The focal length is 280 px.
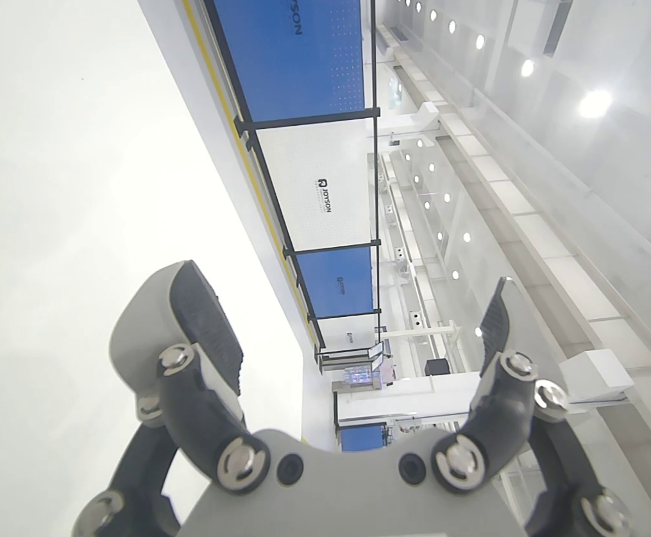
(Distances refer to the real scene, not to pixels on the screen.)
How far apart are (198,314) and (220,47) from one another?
189.7 cm

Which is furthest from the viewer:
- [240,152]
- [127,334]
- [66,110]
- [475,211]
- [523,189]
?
[475,211]

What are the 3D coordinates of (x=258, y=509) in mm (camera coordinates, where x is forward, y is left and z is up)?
(58, 12, -45)

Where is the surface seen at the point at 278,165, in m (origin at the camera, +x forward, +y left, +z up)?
(1.915, 0.305, 0.711)

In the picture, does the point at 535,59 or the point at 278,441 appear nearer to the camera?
the point at 278,441

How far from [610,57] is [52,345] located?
176.77 inches

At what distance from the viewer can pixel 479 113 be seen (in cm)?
464.0

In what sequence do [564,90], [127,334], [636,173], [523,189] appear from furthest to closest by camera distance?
[523,189], [564,90], [636,173], [127,334]

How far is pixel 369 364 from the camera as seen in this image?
11.792 ft

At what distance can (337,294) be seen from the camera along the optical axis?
2.722 m

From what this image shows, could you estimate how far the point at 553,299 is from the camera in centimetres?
342.5

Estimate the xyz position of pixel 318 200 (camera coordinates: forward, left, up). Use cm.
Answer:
(206.9, 3.8, 51.0)

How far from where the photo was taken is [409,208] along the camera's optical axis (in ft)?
19.607

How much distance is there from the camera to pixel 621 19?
239.8 cm

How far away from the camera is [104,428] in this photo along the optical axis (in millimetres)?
252

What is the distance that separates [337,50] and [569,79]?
3415mm

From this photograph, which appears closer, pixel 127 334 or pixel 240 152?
pixel 127 334

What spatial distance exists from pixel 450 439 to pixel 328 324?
10.025 ft

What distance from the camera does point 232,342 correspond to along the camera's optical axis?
4.55 inches

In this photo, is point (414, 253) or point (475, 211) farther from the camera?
point (414, 253)

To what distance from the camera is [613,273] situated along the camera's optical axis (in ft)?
9.464

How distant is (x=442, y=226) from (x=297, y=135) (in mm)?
4506

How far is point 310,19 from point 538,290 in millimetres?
3997
